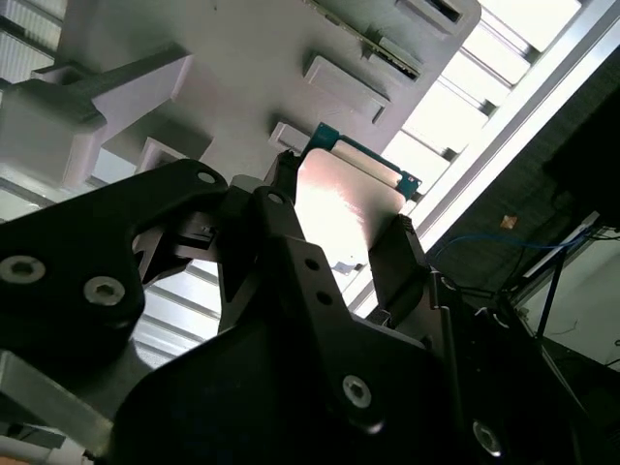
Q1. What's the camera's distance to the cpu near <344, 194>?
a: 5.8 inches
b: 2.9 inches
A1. a

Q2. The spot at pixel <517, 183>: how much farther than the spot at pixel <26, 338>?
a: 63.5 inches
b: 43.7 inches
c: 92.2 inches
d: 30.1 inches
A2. b

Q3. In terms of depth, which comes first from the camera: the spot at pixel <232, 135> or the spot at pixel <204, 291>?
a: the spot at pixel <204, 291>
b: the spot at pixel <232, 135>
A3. b

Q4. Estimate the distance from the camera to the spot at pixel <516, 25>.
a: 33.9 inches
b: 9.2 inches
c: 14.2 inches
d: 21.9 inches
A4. b

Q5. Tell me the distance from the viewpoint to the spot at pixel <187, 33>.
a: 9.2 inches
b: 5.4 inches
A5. a

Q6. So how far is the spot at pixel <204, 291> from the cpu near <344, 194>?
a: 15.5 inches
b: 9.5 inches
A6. b

